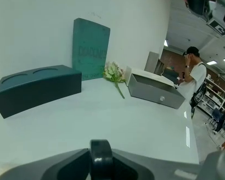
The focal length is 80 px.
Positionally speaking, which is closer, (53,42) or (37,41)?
(37,41)

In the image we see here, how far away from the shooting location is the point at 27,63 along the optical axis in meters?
0.196

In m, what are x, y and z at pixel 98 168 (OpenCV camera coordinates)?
(-0.011, 0.085, 0.064)

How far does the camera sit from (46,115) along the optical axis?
14.0cm

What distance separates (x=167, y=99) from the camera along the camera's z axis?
1.039 ft

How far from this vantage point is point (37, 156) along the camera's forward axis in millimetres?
64

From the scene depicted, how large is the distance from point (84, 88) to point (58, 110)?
14.6 cm

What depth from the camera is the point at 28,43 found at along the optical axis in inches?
7.07

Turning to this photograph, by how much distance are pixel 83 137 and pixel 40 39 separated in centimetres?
34.1

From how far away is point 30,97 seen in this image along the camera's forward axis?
13.7 cm

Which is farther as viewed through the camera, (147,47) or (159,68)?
(159,68)

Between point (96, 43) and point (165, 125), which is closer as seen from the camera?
point (165, 125)

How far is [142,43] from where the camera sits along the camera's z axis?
827mm

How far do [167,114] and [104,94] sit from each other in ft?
0.782

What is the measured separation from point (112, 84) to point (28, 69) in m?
0.348

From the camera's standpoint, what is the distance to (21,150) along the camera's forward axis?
5.7 cm

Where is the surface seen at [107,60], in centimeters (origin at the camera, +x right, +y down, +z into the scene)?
(-2.6, -18.7, 53.2)
